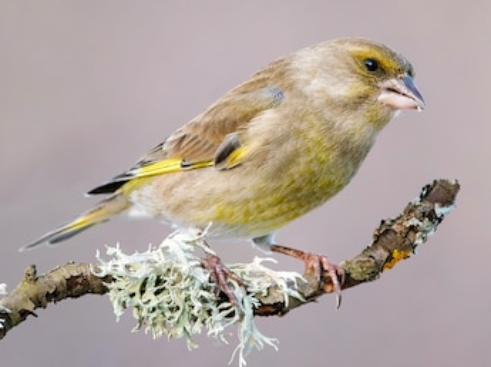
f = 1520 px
Tell me which of the pale green lichen seen at 191,293 and the bird sits nearer to the lens.
the pale green lichen
Do you think the bird or the pale green lichen seen at 191,293 is bigger in real life?
the bird
